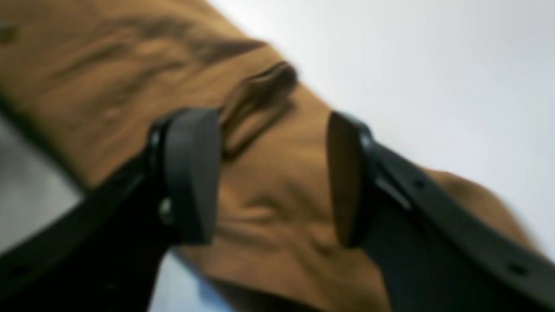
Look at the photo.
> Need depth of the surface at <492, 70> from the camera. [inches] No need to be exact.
Around 11 in.
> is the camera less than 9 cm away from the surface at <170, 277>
No.
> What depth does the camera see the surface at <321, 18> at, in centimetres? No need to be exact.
25 cm.
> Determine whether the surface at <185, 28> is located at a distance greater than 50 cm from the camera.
No.
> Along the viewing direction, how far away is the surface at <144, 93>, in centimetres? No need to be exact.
The depth is 18 cm.
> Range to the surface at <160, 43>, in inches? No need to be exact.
About 7 in.
